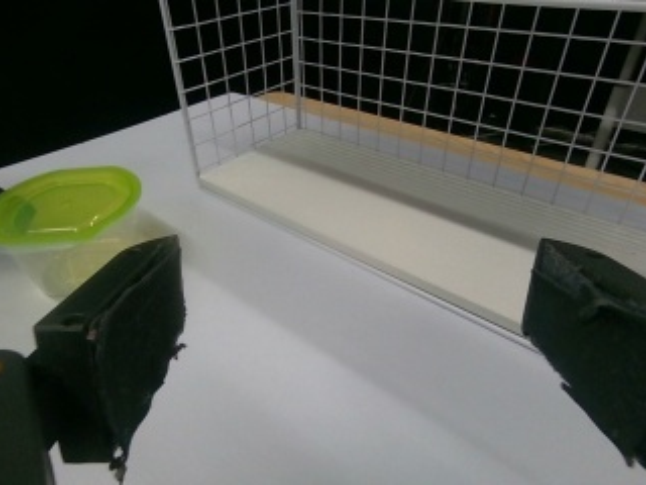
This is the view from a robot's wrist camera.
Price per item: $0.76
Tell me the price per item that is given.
$0.76 per item

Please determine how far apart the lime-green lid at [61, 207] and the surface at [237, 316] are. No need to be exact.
Best guess: 145 mm.

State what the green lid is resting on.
The green lid is on a clear plastic container.

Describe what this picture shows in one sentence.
Two dark, worn gripper fingers frame a white table holding a clear container with a lime-green lid and a white wire-grid rack with a pale shelf base.

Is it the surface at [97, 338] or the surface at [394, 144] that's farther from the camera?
The surface at [394, 144] is more distant.

